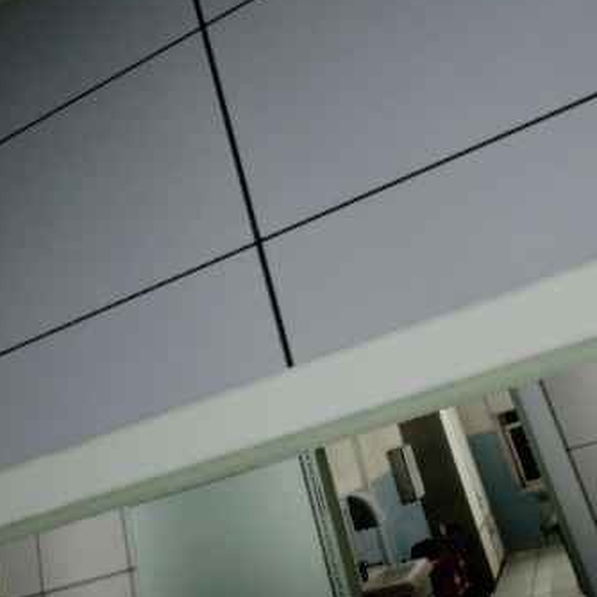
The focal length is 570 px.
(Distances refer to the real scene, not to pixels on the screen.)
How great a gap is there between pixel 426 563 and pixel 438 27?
15.9ft

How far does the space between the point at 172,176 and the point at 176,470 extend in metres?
0.54

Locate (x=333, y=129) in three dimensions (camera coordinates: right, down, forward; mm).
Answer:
(64, -302, 984)

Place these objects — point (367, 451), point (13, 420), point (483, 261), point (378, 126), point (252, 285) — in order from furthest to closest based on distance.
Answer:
point (367, 451)
point (13, 420)
point (252, 285)
point (378, 126)
point (483, 261)

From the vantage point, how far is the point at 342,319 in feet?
3.08

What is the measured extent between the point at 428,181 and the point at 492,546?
7576 millimetres

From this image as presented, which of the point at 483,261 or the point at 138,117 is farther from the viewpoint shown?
the point at 138,117

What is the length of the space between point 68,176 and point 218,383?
59 cm

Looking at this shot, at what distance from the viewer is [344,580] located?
163 inches

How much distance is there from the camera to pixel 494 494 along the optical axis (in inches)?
331

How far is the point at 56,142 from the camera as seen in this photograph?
127 cm

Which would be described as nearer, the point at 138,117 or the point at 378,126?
the point at 378,126

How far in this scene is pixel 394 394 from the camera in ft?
2.87

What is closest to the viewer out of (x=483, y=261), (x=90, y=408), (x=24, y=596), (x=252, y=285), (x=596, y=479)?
(x=483, y=261)

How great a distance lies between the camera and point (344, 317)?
3.07 feet

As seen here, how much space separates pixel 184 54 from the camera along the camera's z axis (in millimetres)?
1151

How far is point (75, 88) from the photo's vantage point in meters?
1.27

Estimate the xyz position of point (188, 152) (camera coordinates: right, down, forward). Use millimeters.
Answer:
(-213, -290, 1115)

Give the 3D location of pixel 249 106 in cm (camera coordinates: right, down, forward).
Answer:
(-9, -37, 107)

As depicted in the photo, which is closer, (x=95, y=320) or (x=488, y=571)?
(x=95, y=320)

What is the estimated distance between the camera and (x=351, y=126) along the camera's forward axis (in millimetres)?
970

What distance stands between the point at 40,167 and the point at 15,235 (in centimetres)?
16

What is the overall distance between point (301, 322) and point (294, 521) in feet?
11.7
